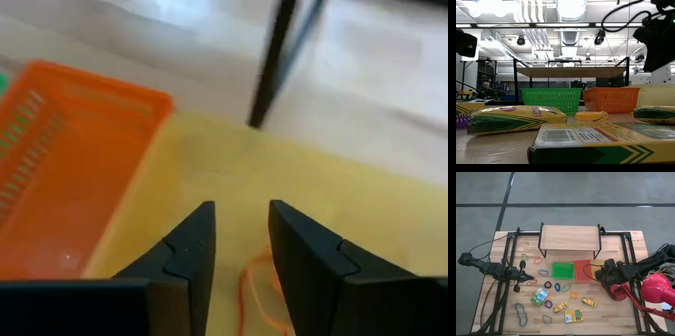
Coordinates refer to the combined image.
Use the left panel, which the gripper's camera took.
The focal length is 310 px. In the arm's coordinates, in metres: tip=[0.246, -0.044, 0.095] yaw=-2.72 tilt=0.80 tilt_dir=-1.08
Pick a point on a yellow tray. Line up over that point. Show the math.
Yellow tray: at (361, 233)
Spot straight below the gripper: (246, 260)
Gap right in the image ~ 0.082 m
Gap up in the image ~ 0.019 m
Image right, in the arm's axes = (cos(yaw), sin(yaw)) = (cos(-2.72), sin(-2.72)) = (-0.912, -0.409)
Image up, in the arm's axes = (-sin(yaw), cos(yaw)) = (0.409, -0.912)
Move = gap right * image right + gap up * image up = 0.082 * (-0.912, -0.409) + 0.019 * (0.409, -0.912) = (-0.067, -0.051) m
Target = tip + move = (0.246, -0.044) + (-0.067, -0.051) = (0.179, -0.095) m
Length of the move = sqrt((-0.067)**2 + (-0.051)**2) = 0.084 m
Lined up already (within 0.02 m)? 0.084 >= 0.02, so no
